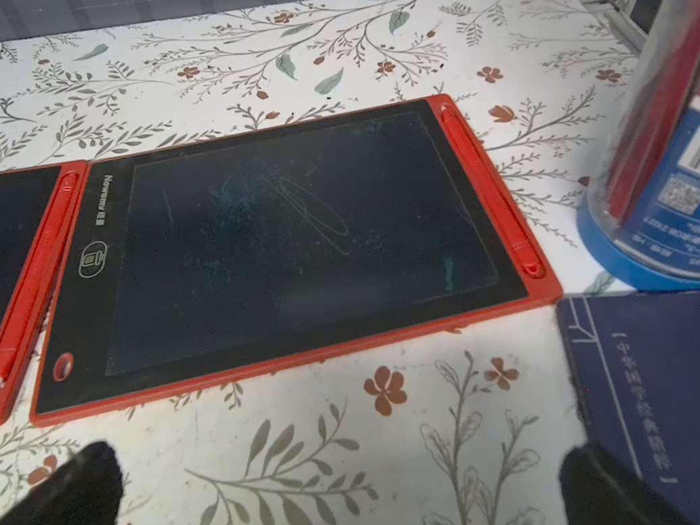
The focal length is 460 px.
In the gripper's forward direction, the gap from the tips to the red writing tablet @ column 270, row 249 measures 0.12 metres.
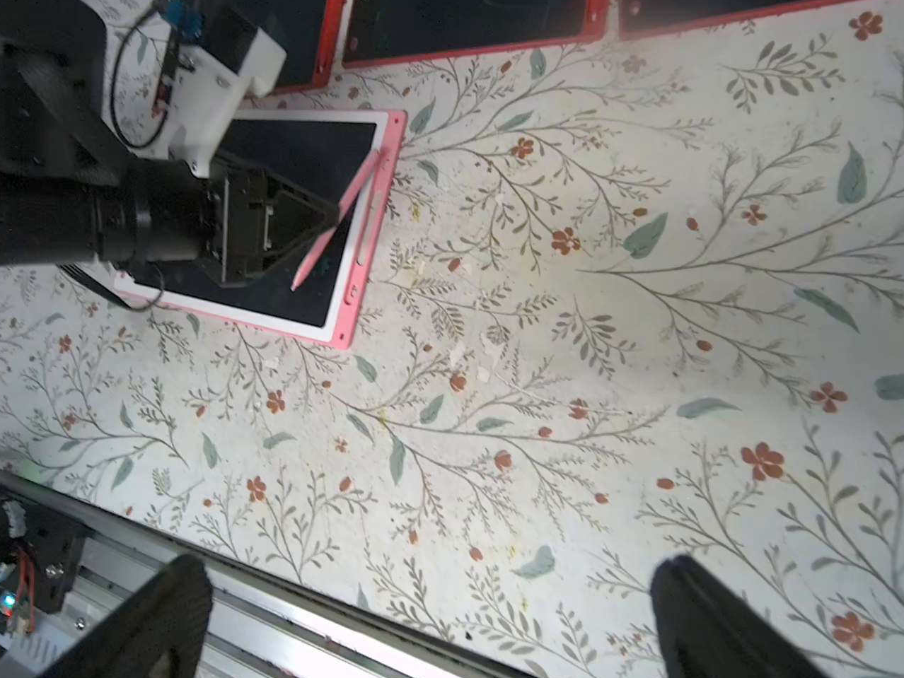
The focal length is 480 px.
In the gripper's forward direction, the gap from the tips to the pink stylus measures 0.33 metres.
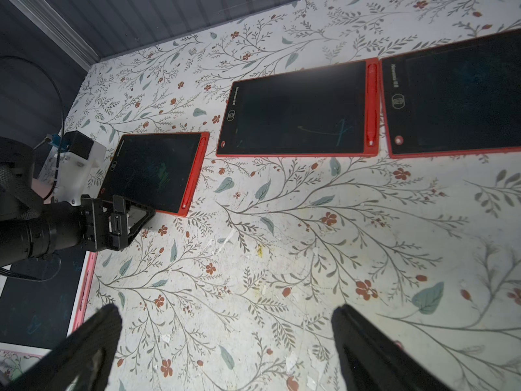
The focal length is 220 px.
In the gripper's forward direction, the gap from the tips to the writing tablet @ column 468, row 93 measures 0.20 metres.
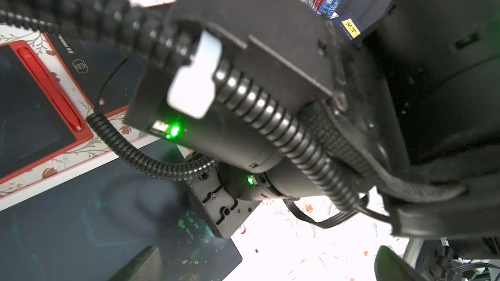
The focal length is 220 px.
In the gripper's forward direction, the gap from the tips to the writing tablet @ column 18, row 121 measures 0.14 metres.
